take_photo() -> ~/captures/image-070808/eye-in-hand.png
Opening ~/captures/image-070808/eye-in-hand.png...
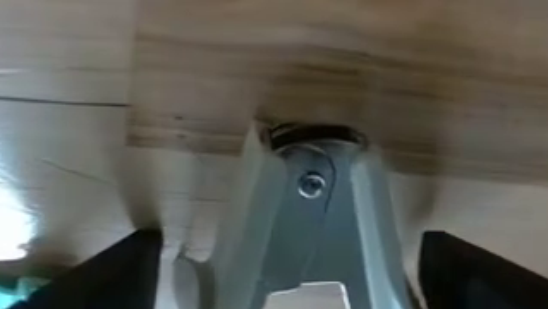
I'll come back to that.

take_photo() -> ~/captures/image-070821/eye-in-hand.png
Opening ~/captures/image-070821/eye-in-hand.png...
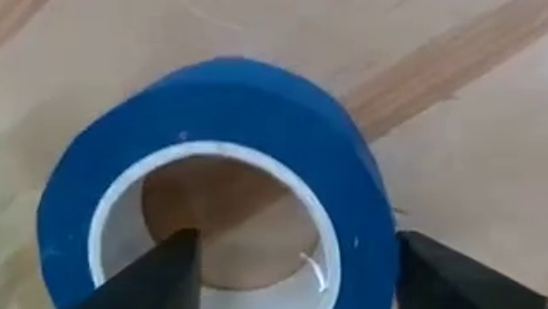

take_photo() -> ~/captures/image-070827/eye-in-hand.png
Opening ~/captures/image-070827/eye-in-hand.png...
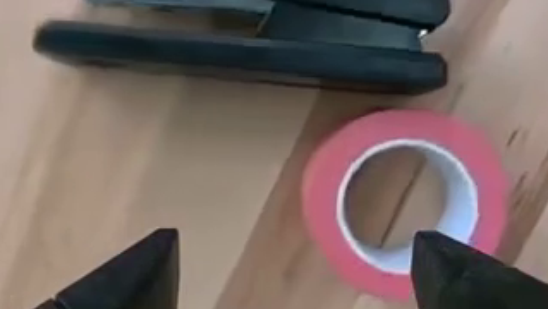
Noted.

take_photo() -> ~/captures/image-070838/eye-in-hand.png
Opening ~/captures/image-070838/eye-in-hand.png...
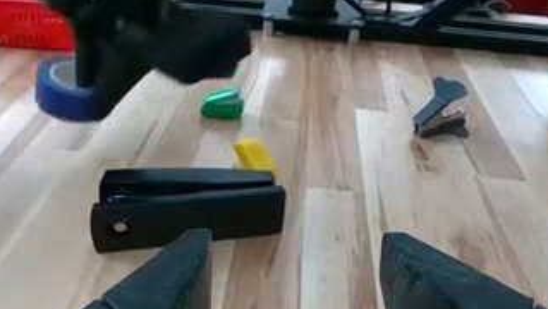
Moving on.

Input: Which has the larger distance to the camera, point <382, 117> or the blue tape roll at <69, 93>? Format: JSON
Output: {"answer": "point <382, 117>"}
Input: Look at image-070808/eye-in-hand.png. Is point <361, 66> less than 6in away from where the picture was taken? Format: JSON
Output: {"answer": true}
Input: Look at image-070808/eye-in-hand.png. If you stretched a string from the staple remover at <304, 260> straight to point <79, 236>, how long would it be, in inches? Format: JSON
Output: {"answer_in": 1.6}
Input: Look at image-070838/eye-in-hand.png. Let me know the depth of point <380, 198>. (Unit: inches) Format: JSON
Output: {"answer_in": 16.4}
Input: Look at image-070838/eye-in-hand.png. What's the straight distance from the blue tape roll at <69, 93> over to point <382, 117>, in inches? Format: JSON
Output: {"answer_in": 11.2}
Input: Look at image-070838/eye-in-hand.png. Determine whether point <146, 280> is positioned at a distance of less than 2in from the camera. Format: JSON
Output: {"answer": false}
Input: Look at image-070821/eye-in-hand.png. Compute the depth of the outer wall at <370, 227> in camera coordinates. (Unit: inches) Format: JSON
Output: {"answer_in": 3.3}
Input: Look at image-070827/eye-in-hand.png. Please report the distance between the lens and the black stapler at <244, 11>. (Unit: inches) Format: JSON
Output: {"answer_in": 6.6}
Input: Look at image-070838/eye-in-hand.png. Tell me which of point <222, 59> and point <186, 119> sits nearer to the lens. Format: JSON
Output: {"answer": "point <222, 59>"}
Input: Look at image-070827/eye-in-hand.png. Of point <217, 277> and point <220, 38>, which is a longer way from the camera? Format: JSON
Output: {"answer": "point <217, 277>"}
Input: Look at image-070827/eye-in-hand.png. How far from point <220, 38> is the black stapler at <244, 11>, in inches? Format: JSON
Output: {"answer_in": 0.6}
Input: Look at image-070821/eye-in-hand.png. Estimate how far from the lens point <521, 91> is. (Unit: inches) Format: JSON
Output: {"answer_in": 4.0}
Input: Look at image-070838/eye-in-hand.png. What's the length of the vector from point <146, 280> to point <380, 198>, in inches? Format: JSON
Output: {"answer_in": 13.8}
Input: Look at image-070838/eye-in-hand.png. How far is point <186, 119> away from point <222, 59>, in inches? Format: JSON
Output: {"answer_in": 5.7}
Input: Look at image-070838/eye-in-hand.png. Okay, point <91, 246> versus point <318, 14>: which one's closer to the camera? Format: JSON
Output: {"answer": "point <91, 246>"}
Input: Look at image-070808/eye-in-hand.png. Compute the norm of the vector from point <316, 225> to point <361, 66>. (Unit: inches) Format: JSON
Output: {"answer_in": 1.0}
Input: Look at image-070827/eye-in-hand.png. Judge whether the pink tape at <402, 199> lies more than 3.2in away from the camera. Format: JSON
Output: {"answer": true}
